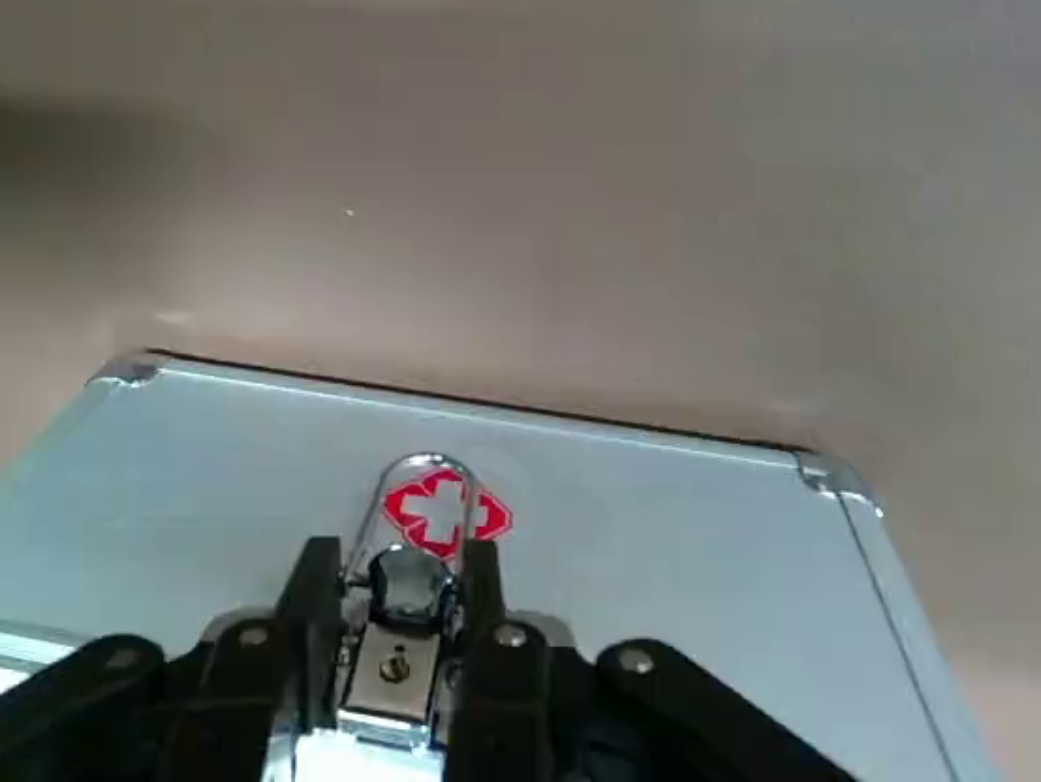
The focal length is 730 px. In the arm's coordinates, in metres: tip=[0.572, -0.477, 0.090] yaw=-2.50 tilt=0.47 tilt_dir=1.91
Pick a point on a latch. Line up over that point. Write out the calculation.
Latch: at (404, 602)
Going straight down, the gripper lands at: (404, 577)
Gap right in the picture ≈ 0.001 m
Gap up in the picture ≈ 0.002 m
Picture right, in the arm's axes = (cos(yaw), sin(yaw)) = (cos(-2.50), sin(-2.50)) = (-0.801, -0.598)
Picture up, in the arm's axes = (-sin(yaw), cos(yaw)) = (0.598, -0.801)
Move = gap right · picture right + gap up · picture up = 0.001 · (-0.801, -0.598) + 0.002 · (0.598, -0.801) = (0.000, -0.002) m
New position = tip + move = (0.572, -0.477) + (0.000, -0.002) = (0.572, -0.479) m
Length of the move = √(0.000² + (-0.002)²) = 0.002 m
Already lined up (within 0.02 m)? 0.002 < 0.02, so yes
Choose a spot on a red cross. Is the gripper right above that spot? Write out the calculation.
Red cross: at (444, 514)
Going straight down, the gripper lands at: (404, 577)
Gap right in the picture ≈ 0.003 m
Gap up in the picture ≈ -0.012 m (measured in the arm's xy plane; from this camera angle, the point appears above the landing spot)
Picture right, in the arm's axes = (cos(yaw), sin(yaw)) = (cos(-2.50), sin(-2.50)) = (-0.801, -0.598)
Picture up, in the arm's axes = (-sin(yaw), cos(yaw)) = (0.598, -0.801)
Move = gap right · picture right + gap up · picture up = 0.003 · (-0.801, -0.598) + (-0.012) · (0.598, -0.801) = (-0.010, 0.008) m
New position = tip + move = (0.572, -0.477) + (-0.010, 0.008) = (0.562, -0.469) m
Length of the move = √((-0.010)² + 0.008²) = 0.013 m
Lined up (within 0.02 m)? 0.013 < 0.02, so yes
